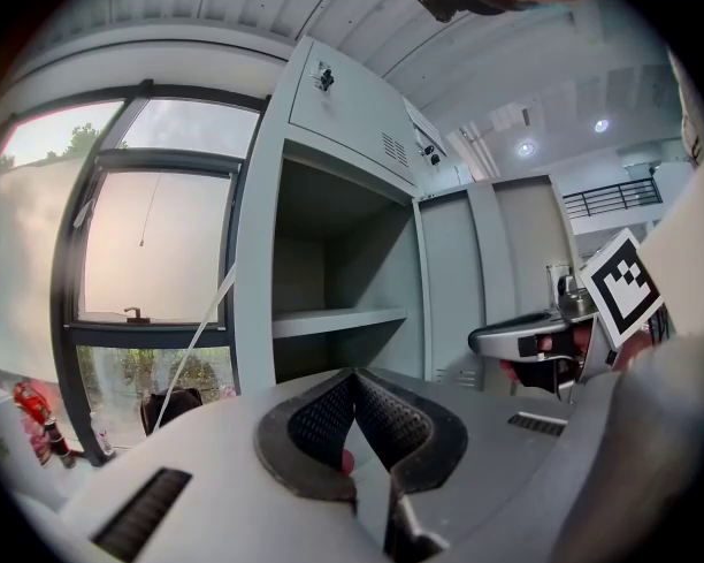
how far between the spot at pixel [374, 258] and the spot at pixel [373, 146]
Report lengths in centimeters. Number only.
24.0
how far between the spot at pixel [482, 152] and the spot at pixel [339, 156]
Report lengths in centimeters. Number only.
618.0
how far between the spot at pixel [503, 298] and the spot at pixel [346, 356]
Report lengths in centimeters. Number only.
42.4
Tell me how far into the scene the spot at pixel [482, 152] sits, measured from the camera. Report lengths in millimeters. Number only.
3615
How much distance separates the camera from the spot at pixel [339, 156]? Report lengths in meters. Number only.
0.204
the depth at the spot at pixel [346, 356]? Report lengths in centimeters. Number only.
49.6
